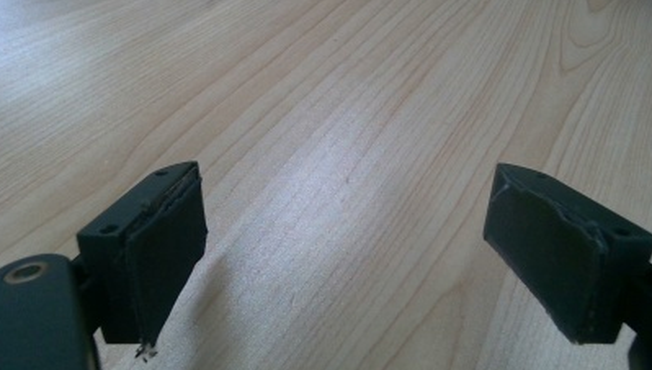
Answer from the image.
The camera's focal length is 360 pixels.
Report the depth value at the point at column 504, row 113. Report lengths in centimetres. -> 16.7
From where the camera stands, is the point at column 361, row 354 or the point at column 392, row 36 closer? -> point at column 361, row 354
Which is nearer to the camera, would you say: the point at column 651, row 30 or the point at column 343, row 213? -> point at column 343, row 213
